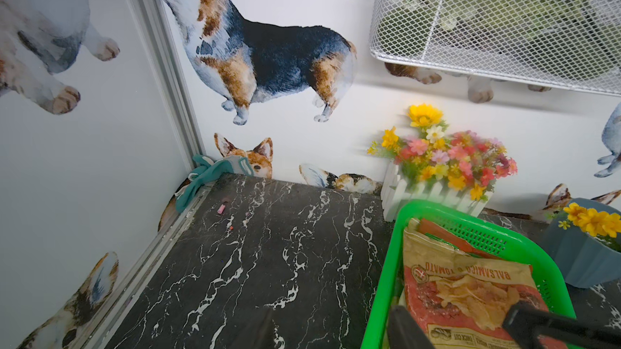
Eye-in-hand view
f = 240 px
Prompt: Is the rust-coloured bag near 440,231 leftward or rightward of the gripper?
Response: Right, no doubt.

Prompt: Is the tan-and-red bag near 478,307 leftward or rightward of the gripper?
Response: Right, no doubt.

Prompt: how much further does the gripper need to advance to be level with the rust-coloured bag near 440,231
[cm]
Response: Roughly 29.8 centimetres ahead of the tips.

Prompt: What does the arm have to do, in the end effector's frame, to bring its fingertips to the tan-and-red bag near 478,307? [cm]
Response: The gripper should go 20.6 centimetres right, 21.7 centimetres down and 16.9 centimetres forward.

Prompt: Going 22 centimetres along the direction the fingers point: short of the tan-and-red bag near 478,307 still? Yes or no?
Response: no

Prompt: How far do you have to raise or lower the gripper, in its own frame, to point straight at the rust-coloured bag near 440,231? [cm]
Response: Go 19.0 centimetres down.

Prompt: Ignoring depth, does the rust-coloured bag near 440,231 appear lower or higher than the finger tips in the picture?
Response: In the picture, the rust-coloured bag near 440,231 appears higher than the finger tips.

